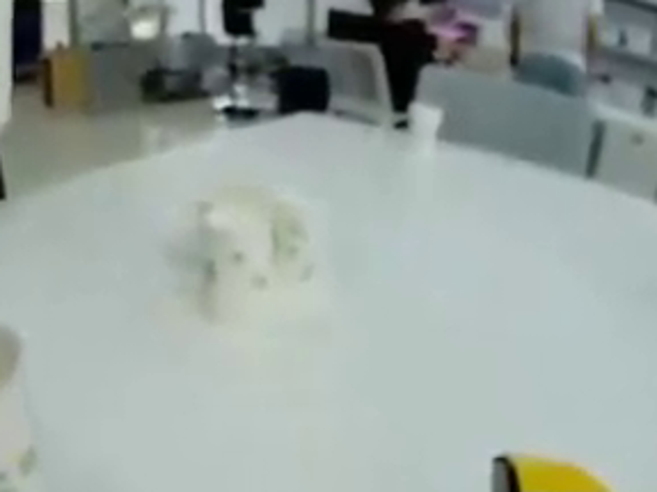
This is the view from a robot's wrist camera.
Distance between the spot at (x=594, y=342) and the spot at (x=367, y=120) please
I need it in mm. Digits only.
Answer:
2176
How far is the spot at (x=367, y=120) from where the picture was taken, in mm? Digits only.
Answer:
2460
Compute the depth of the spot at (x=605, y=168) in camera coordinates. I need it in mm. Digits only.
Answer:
2359
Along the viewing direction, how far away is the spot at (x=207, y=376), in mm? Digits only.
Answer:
327
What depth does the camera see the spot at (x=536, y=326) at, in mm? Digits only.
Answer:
429
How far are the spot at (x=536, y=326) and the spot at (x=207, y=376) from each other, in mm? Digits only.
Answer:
304
